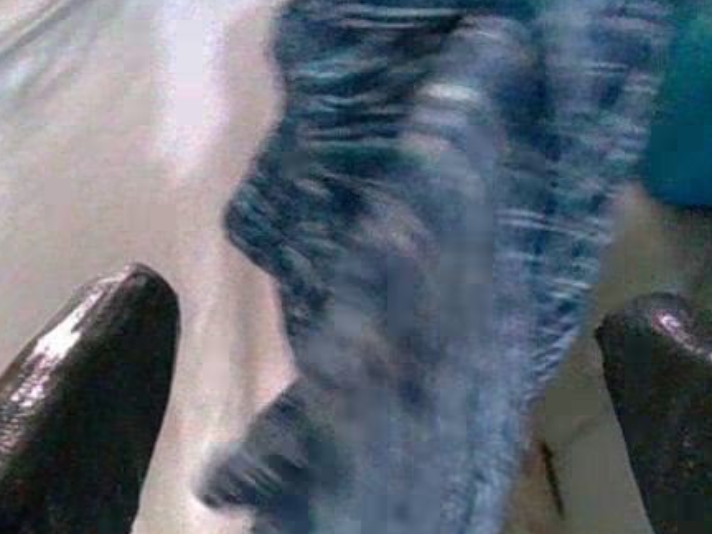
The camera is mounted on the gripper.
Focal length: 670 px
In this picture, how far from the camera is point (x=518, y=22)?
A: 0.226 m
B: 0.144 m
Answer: B
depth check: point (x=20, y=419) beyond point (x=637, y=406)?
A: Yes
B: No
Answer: B
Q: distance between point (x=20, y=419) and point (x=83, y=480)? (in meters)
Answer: 0.011 m
